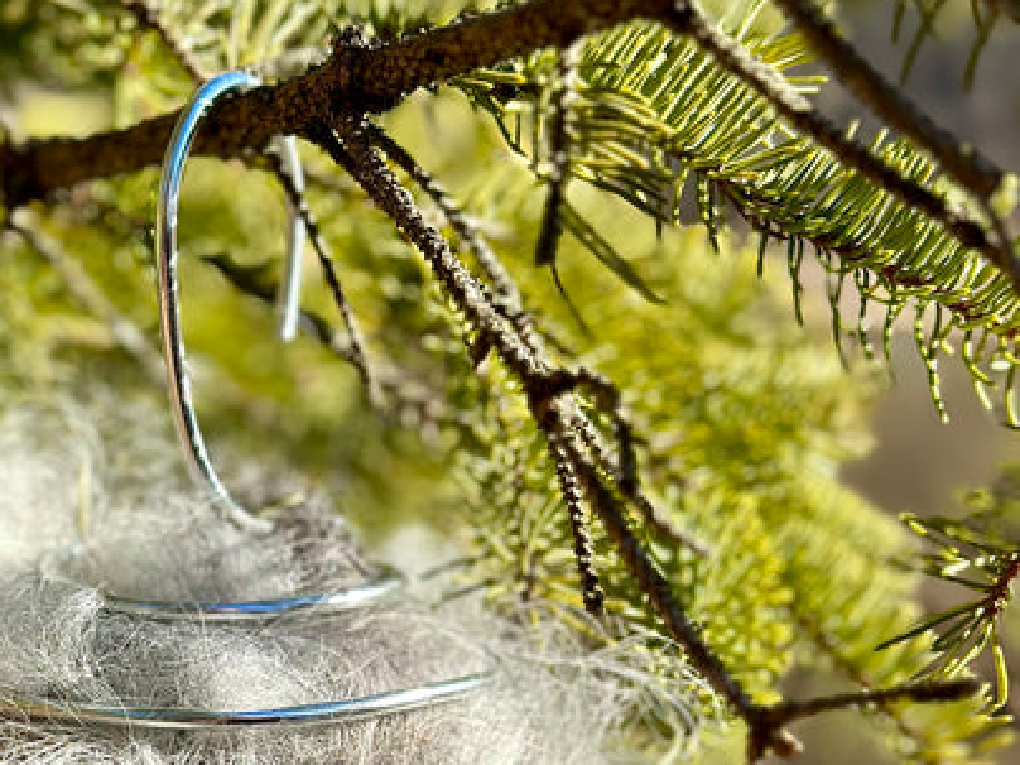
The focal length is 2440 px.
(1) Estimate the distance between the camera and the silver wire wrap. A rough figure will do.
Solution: roughly 31 centimeters
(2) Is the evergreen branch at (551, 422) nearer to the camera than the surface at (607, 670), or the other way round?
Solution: the evergreen branch at (551, 422)
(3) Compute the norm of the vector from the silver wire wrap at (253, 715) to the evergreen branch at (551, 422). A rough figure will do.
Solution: roughly 6 centimeters
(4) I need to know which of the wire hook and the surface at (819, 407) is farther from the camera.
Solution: the surface at (819, 407)
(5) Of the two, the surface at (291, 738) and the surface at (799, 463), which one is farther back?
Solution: the surface at (799, 463)
